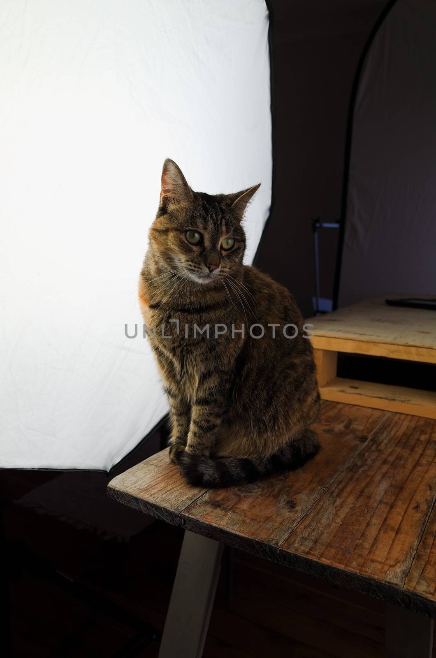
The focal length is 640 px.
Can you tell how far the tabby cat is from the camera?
29.7 in from the camera.
